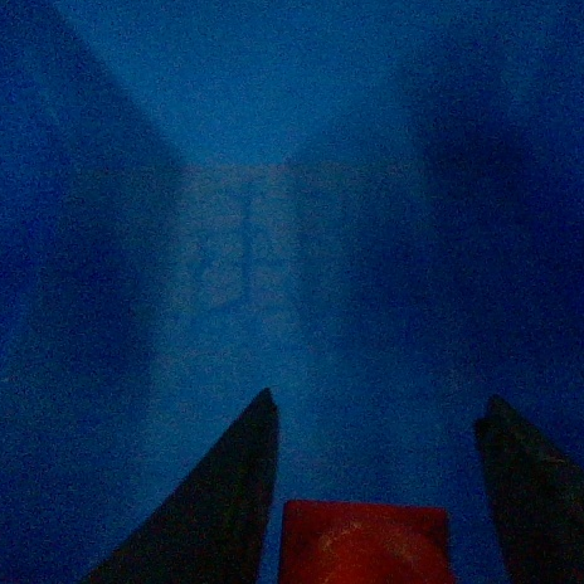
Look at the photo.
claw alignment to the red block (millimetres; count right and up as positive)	[-4, -2]
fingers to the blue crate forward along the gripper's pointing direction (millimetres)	278
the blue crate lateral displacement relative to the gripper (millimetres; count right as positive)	-39
